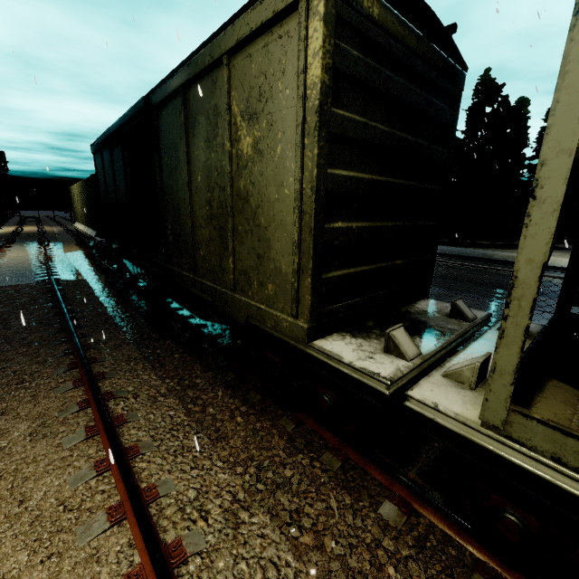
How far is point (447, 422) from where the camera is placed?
217 centimetres

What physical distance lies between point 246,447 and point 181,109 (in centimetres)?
499

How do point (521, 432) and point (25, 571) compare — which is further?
point (25, 571)

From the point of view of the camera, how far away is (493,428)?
6.37 ft

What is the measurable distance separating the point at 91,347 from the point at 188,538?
474 cm

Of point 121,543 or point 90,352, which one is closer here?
point 121,543

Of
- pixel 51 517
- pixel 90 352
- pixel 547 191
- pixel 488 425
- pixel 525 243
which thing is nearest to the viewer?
pixel 547 191

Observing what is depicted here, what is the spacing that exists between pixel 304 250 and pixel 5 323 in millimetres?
8411

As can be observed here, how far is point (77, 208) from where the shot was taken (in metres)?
19.0

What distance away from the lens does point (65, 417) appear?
13.3 ft

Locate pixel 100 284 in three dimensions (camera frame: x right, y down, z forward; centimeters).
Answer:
(-723, -19, 1109)

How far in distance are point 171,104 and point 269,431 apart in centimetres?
536

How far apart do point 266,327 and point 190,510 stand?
2053 millimetres

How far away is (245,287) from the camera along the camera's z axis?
3963mm

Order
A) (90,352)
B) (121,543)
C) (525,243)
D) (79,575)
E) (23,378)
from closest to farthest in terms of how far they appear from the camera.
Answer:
1. (525,243)
2. (79,575)
3. (121,543)
4. (23,378)
5. (90,352)

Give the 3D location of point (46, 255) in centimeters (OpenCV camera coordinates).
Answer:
(-1360, -190, 1620)

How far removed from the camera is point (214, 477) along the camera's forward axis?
3.28m

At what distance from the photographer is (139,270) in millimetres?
8680

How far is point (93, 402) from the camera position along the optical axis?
13.9 feet

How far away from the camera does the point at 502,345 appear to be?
1815mm

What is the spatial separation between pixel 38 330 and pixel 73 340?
1.78 meters

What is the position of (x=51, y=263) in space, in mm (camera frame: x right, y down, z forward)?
(-11888, -1286, 14438)

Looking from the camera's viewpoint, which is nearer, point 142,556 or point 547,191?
point 547,191
